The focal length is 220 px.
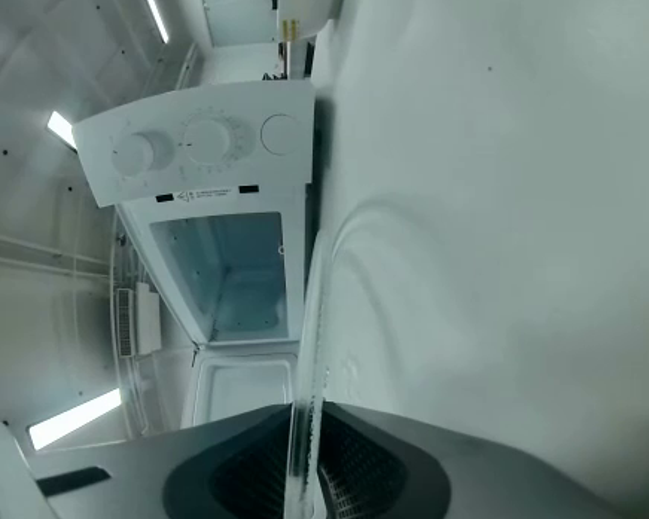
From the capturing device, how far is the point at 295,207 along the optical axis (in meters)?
0.271

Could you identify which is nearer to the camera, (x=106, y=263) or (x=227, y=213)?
(x=227, y=213)

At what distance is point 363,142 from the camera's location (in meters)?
0.136

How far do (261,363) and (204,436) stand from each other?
371 millimetres

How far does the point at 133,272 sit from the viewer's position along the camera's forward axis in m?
2.563

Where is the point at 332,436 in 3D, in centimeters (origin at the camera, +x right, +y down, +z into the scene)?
(0.4, 7.8, 8.0)

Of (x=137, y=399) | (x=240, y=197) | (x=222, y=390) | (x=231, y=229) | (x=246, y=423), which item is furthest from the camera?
(x=137, y=399)

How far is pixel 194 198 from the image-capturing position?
9.36 inches

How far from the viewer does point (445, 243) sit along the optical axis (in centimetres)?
7.3

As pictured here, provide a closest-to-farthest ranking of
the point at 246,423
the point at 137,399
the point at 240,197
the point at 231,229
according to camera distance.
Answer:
the point at 246,423, the point at 240,197, the point at 231,229, the point at 137,399

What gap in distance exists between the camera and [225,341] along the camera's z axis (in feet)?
1.344

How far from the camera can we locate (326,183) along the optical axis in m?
0.241

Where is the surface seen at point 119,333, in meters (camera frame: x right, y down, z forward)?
(-2.502, 0.808, 2.036)

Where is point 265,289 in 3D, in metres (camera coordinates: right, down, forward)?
(-0.151, 0.074, 0.561)

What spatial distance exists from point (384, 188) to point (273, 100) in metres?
0.133

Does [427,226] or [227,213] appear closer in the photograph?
[427,226]

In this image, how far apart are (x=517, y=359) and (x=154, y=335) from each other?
3.728 meters

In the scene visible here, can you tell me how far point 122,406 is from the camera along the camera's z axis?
1.810 meters

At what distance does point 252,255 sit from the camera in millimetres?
601

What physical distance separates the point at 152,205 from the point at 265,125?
0.167 metres

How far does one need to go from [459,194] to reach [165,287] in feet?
1.239

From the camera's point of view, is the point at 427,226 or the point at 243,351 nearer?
the point at 427,226

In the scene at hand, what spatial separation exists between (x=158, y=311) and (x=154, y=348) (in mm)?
579
